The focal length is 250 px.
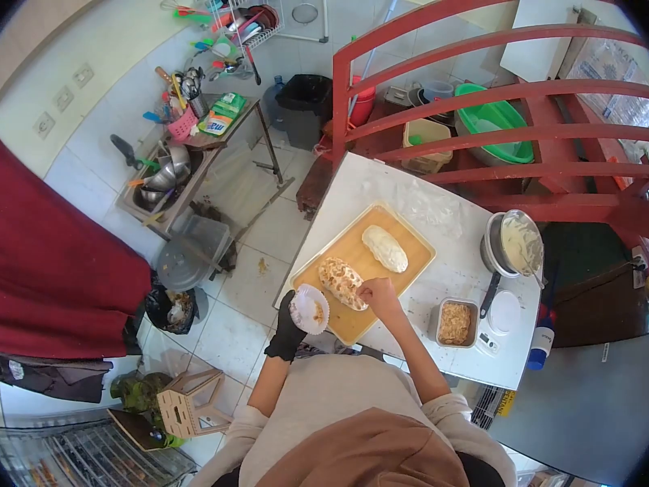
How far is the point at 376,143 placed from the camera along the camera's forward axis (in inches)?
57.19

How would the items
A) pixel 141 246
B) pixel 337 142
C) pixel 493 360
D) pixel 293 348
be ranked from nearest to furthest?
pixel 293 348
pixel 493 360
pixel 337 142
pixel 141 246

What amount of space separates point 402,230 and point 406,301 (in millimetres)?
190

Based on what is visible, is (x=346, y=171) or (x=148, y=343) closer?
(x=346, y=171)

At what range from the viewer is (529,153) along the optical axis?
63.2cm

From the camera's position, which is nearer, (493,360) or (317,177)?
(493,360)

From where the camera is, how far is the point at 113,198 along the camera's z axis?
0.794 meters

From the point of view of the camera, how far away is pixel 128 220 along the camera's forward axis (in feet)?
3.039

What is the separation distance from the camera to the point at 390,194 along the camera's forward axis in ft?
2.266

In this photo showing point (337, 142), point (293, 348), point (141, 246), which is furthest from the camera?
point (141, 246)

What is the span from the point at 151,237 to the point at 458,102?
1.462 meters

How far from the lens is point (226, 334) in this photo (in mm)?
1308

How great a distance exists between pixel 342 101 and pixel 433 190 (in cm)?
38.6

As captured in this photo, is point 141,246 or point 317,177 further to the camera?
point 317,177

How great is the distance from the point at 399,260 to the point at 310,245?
0.233 metres

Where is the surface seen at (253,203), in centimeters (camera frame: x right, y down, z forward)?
(-42.6, -23.8, 144.7)

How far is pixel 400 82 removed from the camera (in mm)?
1259

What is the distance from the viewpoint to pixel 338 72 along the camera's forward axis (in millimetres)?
562

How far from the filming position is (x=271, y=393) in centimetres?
39.9

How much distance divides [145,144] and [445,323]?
1.299m

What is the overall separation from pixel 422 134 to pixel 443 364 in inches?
34.39

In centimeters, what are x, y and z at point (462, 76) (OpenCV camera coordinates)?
(76.3, -91.7, 98.2)

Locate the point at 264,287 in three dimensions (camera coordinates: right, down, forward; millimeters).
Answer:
(-350, 260, 1424)
